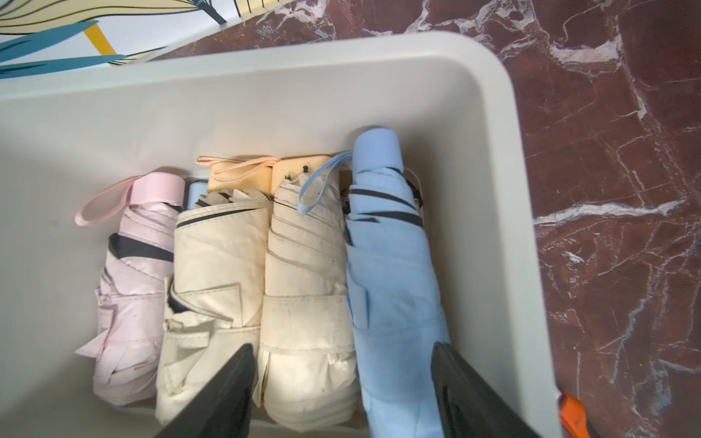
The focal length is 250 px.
### What's the depth of the pink umbrella at <129, 303> in this frame? Roughly is fine.
17 cm

### Tell me the distance between the storage box at <493, 189> and the boxed blue umbrella at <395, 273>. Roughly is fine.
5 cm

### What's the range from the camera to the storage box at <493, 189>? Roughly is fine.
9 cm

### I need to know if the boxed blue umbrella at <395, 273> is closer than 30 cm to the camera. (yes/no)
yes

### How far away from the viewer does point <371, 400> sit? Roughly is fine.
12 cm

### How far is point <371, 400> located from the pink umbrella at <129, 303>? Roughly is fine.
18 cm

